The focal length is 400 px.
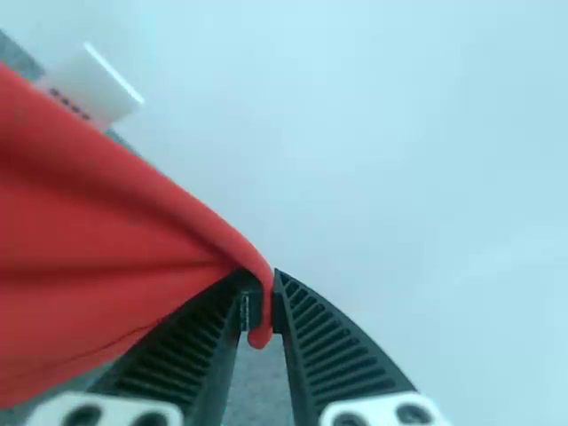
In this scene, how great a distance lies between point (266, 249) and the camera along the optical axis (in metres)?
0.664

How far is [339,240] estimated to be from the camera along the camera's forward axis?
63.9 cm

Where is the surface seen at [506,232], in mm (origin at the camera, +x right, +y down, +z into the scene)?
(317, 27, 596)

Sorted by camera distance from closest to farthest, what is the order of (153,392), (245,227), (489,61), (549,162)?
(153,392)
(489,61)
(549,162)
(245,227)

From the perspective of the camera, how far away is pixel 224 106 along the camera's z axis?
1.711 ft

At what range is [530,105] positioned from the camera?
482mm

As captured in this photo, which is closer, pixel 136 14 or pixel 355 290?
pixel 136 14

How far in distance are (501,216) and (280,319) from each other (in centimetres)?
55.6

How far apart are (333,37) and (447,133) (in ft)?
0.624

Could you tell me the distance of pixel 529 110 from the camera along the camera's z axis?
1.595 ft

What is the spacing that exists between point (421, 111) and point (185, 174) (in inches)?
13.29

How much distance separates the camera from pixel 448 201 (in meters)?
0.575

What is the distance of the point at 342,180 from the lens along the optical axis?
57.2 centimetres

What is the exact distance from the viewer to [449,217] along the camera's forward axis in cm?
59.1

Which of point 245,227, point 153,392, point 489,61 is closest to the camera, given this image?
point 153,392

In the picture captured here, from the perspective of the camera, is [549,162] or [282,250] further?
[282,250]

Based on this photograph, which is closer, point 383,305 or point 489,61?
point 489,61

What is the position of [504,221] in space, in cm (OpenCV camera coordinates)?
(30.9, 1.1, 58.5)

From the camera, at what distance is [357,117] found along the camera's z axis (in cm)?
51.4

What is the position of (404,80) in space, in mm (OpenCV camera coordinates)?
(134, -159, 480)

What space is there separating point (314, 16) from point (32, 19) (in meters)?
0.339

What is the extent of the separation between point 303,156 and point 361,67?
141mm

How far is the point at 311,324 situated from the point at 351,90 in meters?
0.435
